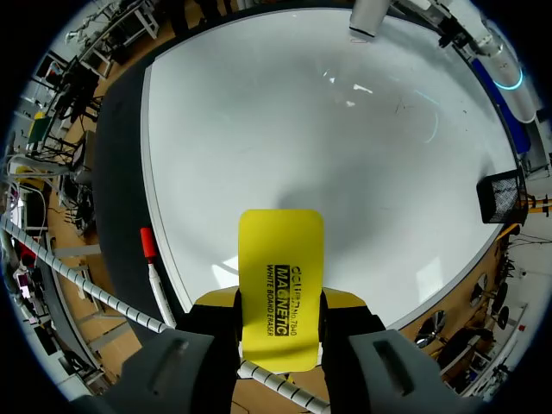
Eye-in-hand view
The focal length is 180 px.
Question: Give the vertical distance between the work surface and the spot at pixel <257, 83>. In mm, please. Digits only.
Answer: 0

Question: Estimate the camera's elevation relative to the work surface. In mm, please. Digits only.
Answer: 178

